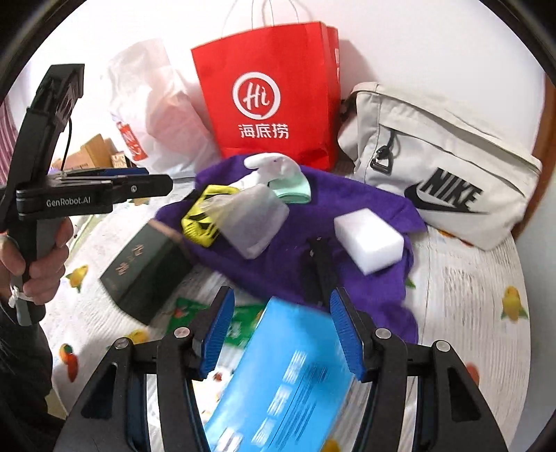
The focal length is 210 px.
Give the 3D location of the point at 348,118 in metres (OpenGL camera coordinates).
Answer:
(0.109, 0.196, -0.303)

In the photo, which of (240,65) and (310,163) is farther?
(310,163)

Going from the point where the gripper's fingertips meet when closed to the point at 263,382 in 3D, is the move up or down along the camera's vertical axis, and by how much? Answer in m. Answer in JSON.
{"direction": "down", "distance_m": 0.070}

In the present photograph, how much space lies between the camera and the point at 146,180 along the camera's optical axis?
5.31 inches

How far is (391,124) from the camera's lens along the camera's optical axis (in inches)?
9.02

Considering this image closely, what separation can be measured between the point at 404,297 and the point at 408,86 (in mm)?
364

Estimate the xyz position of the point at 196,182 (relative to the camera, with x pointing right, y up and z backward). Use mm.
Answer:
(-148, 93, -341)

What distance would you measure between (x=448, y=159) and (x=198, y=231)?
0.350m

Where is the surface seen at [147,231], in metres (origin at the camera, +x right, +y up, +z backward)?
(-0.178, 0.006, -0.243)

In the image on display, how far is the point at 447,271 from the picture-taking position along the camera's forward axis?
0.223 meters

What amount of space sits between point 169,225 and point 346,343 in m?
0.300

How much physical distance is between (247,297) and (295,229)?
0.114m

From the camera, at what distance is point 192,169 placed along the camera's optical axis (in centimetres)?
40.1

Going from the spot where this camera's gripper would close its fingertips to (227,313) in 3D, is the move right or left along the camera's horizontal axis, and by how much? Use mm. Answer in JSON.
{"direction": "left", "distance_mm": 30}

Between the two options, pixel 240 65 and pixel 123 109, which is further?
pixel 123 109

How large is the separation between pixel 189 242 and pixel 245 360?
0.167m

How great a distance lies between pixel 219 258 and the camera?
239 millimetres

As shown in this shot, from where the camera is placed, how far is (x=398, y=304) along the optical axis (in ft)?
0.569

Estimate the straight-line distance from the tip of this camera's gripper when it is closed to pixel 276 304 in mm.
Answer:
48

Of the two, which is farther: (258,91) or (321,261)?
(258,91)

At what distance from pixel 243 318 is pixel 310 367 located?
0.106m

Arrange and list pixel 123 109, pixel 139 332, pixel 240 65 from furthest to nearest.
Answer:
pixel 123 109 > pixel 240 65 > pixel 139 332

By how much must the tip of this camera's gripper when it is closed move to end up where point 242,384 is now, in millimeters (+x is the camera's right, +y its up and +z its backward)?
(-31, -74, 0)

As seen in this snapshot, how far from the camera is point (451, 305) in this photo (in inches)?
7.61

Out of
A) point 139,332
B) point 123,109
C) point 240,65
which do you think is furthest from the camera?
point 123,109

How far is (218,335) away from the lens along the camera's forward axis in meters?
0.085

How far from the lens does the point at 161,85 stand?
272 mm
